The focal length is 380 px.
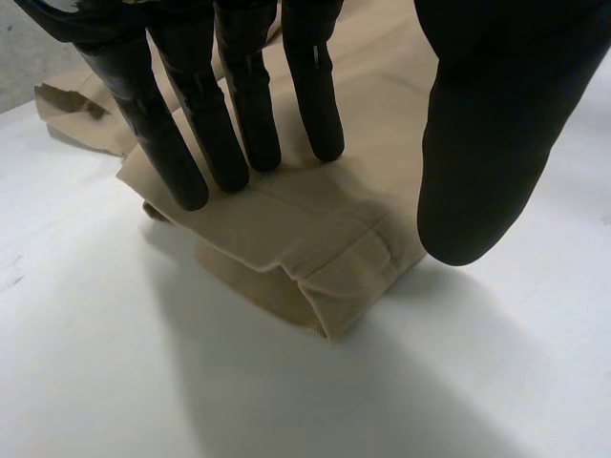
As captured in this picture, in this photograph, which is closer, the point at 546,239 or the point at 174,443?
the point at 174,443

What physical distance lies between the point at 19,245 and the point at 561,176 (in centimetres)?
29.2

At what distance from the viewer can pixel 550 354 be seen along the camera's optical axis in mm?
115

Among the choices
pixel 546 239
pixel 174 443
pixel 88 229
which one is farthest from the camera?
pixel 88 229

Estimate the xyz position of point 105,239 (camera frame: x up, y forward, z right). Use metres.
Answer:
(-0.004, 0.199, -0.107)

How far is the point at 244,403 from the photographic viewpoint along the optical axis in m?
0.12

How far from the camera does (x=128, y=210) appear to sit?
21.6 centimetres

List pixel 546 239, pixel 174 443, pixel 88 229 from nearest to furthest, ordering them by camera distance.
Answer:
pixel 174 443 < pixel 546 239 < pixel 88 229

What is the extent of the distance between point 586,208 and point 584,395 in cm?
8.5

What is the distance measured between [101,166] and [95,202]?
58mm

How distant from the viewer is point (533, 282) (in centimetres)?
13.3

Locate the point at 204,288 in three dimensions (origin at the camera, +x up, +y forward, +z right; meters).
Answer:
(-0.023, 0.152, -0.041)

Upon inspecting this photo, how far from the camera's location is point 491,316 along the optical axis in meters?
0.13

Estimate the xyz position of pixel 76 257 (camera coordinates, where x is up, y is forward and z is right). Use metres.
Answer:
(-0.013, 0.193, -0.119)

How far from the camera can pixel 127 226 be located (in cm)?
20.3

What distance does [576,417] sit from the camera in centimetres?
10.3

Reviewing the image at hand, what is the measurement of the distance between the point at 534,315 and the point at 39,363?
181 mm

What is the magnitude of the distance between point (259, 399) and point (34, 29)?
0.74 m

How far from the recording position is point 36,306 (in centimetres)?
17.0

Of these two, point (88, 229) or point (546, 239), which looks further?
point (88, 229)

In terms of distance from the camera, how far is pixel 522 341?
0.12 metres

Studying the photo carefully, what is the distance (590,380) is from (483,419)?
0.115 feet
